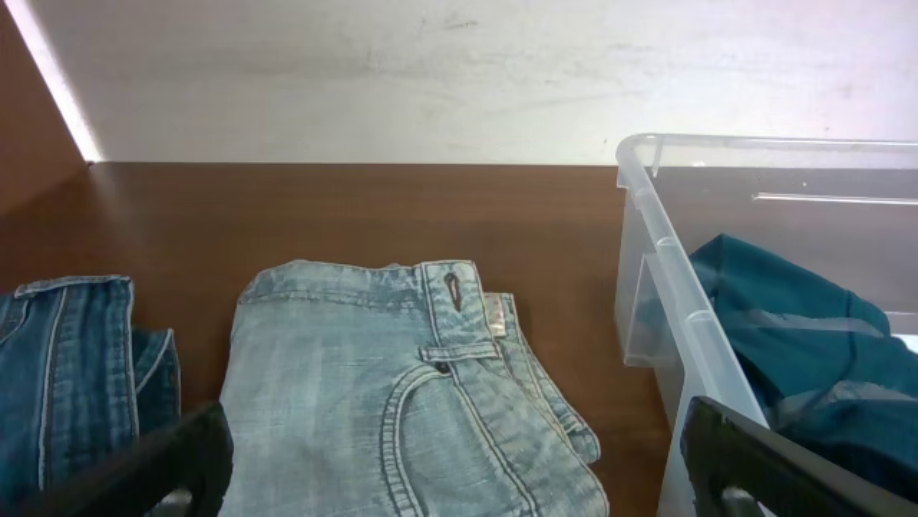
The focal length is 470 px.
How far the fingers are from the container near <814, 198>?
About 13.4 inches straight-line.
How much distance separates the camera from the dark garment near <829, 371>?
Close to 8.8 inches.
If you want to line up with the dark garment near <829, 371>, is it a left or a right move?
I'd say right.
